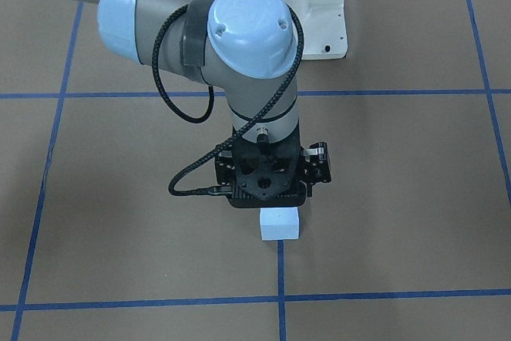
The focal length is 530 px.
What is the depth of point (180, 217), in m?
0.883
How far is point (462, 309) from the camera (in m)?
0.843
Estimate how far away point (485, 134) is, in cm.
98.2
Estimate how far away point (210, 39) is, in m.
0.471
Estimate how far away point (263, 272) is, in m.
0.848
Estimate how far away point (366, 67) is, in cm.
103.2
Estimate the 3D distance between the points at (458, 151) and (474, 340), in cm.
34.5
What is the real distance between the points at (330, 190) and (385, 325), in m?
0.250
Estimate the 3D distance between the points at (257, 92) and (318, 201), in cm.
41.3
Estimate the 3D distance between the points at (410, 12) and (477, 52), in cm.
16.2
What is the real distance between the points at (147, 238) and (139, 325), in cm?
14.3
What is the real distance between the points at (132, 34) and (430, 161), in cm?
59.2
